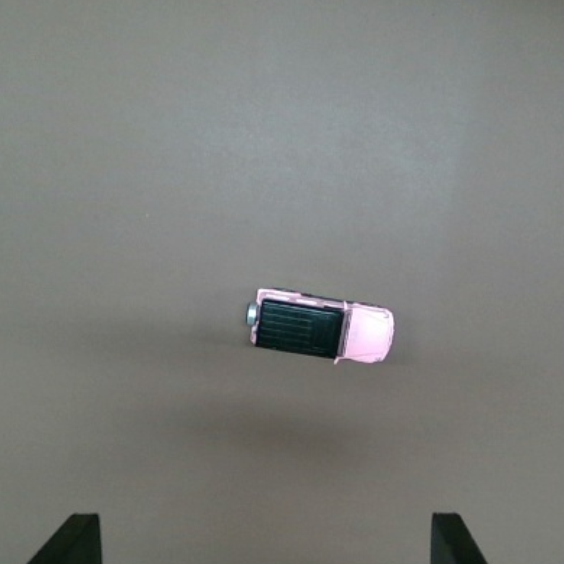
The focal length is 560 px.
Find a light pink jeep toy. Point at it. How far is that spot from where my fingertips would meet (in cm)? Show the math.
Where the fingertips would meet: pixel (267, 524), depth ≈ 16.4 cm
Light pink jeep toy: pixel (289, 321), depth ≈ 46.9 cm
Forward = object depth − fingertip depth = 46.9 − 16.4 = 30.5 cm
Right of the fingertips ≈ 0.0 cm
Down from the fingertips ≈ -5.5 cm
Total distance = √(forward² + right² + down²) = √(30.5² + 0.0² + (-5.5)²) = 31.0 cm
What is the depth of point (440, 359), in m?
0.53
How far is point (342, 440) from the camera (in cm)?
53.4
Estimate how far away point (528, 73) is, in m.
0.49
